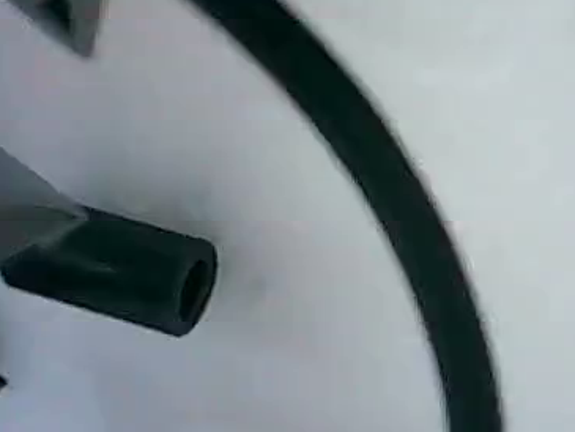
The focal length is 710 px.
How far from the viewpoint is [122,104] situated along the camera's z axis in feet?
0.765

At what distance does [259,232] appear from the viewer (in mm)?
235

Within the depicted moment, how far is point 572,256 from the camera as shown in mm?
262

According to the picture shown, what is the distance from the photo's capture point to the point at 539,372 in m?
0.249

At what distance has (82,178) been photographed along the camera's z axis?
224 mm

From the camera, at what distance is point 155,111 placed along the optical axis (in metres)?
0.236

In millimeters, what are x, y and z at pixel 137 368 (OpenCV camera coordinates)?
(-45, 45, 222)

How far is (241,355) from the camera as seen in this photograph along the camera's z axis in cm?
22.4

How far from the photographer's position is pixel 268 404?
22.3 centimetres

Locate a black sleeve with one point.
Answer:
[125, 265]

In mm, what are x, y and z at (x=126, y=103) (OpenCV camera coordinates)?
(-52, -37, 234)
